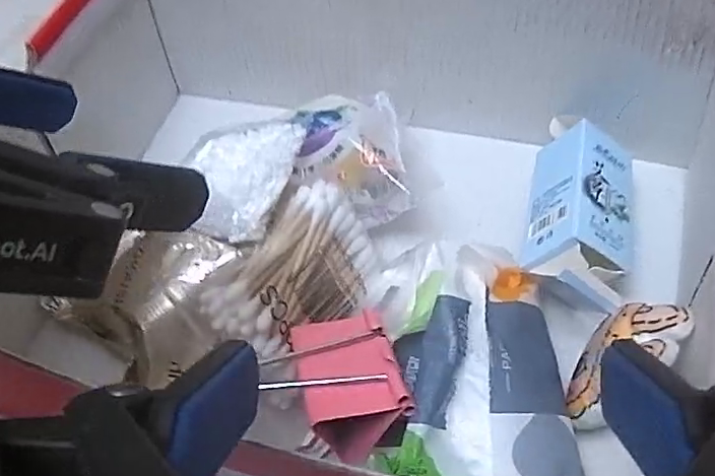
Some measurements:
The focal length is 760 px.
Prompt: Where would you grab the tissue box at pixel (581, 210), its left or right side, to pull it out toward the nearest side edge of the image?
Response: right

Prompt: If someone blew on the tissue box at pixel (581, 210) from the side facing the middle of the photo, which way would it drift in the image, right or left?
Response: right

